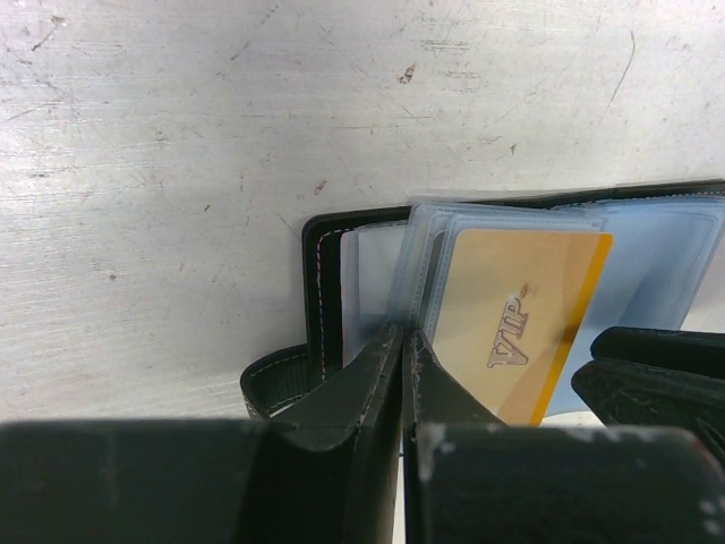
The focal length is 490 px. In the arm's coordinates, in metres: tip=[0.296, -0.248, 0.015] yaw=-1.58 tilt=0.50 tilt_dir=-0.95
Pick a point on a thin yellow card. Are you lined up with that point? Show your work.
Thin yellow card: pixel (523, 272)
Going straight down, the gripper lands at: (394, 319)
Error right in the image ≈ 0.040 m
Error up in the image ≈ 0.014 m
Image right, in the arm's axes = (cos(yaw), sin(yaw)) = (cos(-1.58), sin(-1.58)) = (-0.009, -1.000)
Image up, in the arm's axes = (-sin(yaw), cos(yaw)) = (1.000, -0.009)
Move = error right × image right + error up × image up = 0.040 × (-0.009, -1.000) + 0.014 × (1.000, -0.009) = (0.014, -0.040) m
Target = tip + move = (0.296, -0.248) + (0.014, -0.040) = (0.310, -0.288) m
Distance to move = √(0.014² + (-0.040)²) = 0.042 m
Lined up (within 0.02 m)? 0.042 ≥ 0.02, so no
